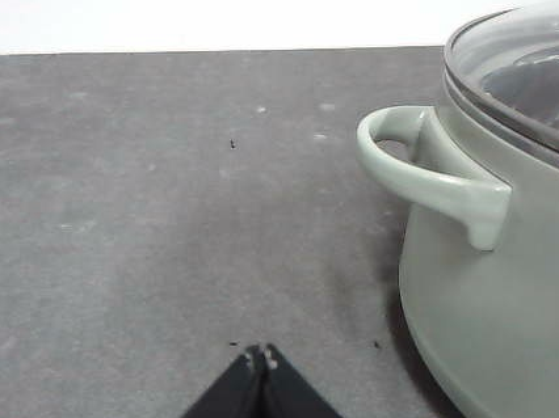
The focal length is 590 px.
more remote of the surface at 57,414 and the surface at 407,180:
The surface at 57,414
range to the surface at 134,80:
65.4 cm
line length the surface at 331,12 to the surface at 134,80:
25.9 cm
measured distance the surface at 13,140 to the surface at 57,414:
32.3 cm
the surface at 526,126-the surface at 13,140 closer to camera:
The surface at 526,126
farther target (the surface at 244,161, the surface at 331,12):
The surface at 331,12
